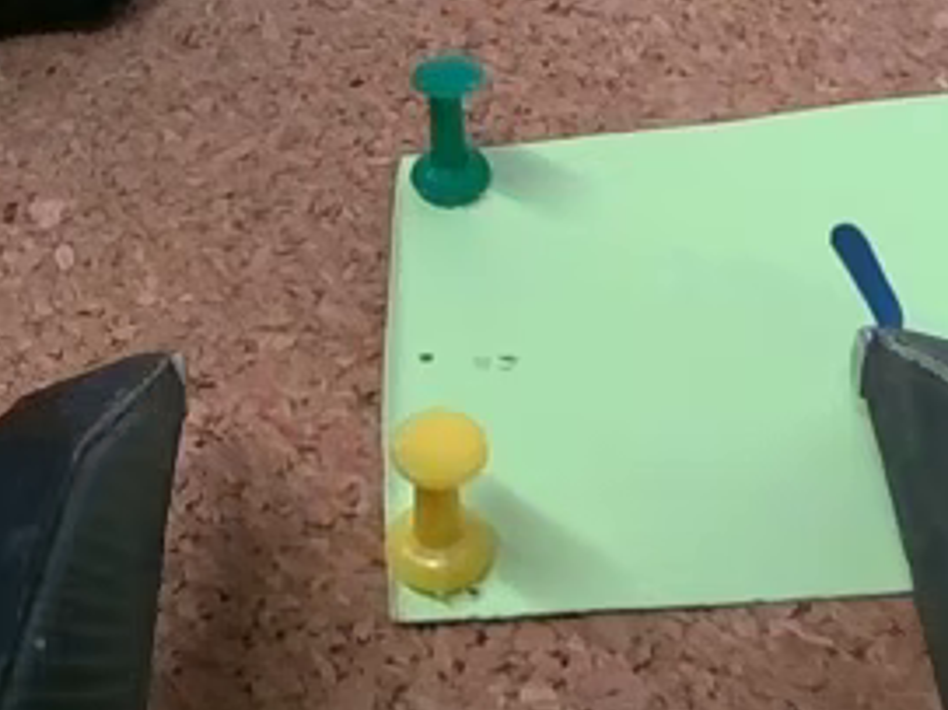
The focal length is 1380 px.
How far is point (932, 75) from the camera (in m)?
0.135
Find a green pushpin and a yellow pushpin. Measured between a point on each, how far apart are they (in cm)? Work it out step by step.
Green pushpin: at (446, 127), depth ≈ 12.7 cm
Yellow pushpin: at (446, 501), depth ≈ 10.0 cm
Gap across the image ≈ 3.0 cm
Depth gap = 12.7 − 10.0 = 2.7 cm
Straight-line distance = √(gap across the image² + depth gap²) = √(3.0² + 2.7²) = 4.0 cm
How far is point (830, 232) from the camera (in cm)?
12.2
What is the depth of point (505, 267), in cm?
12.4
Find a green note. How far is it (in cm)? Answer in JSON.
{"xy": [708, 351], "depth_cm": 11.5}
